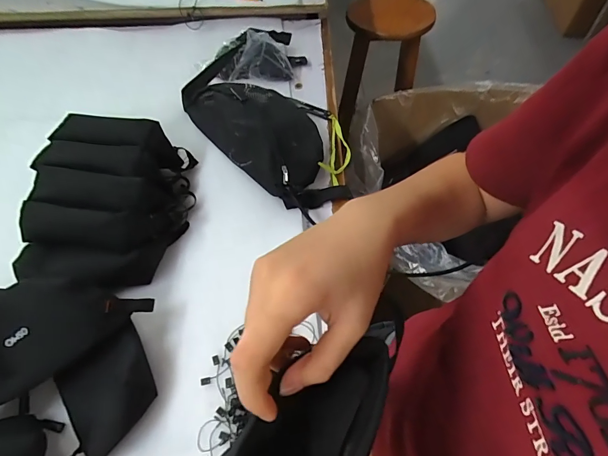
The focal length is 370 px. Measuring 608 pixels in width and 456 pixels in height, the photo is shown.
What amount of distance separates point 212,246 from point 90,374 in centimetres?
20.3

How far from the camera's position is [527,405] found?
24.3cm

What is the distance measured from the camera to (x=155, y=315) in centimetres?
45.6

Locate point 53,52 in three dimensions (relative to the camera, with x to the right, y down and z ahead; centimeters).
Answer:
(-58.7, -41.1, 87.6)

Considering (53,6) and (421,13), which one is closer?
(53,6)

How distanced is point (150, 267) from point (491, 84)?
95.9 cm

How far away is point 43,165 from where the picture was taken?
0.514 metres

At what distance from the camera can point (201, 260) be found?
50.4 centimetres

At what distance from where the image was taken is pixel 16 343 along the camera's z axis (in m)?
0.380

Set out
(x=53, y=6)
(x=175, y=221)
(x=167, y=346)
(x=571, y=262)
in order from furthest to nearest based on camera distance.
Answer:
(x=53, y=6) → (x=175, y=221) → (x=167, y=346) → (x=571, y=262)

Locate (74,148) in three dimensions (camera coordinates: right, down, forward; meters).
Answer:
(-0.319, -0.111, 0.520)

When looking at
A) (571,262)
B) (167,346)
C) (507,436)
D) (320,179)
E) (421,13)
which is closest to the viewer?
(571,262)

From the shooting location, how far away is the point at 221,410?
39.6cm

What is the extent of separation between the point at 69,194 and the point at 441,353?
478 mm

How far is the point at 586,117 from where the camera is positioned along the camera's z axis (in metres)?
0.238

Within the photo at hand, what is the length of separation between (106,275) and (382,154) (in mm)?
794

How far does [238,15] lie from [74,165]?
0.509 meters

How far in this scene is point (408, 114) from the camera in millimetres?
1002

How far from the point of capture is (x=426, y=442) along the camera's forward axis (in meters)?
0.292

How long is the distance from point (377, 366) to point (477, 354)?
0.111 metres

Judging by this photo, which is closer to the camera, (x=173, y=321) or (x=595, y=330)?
(x=595, y=330)

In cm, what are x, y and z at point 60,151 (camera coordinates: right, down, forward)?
(-34.4, -10.9, 52.6)

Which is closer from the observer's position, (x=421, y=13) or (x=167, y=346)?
(x=167, y=346)
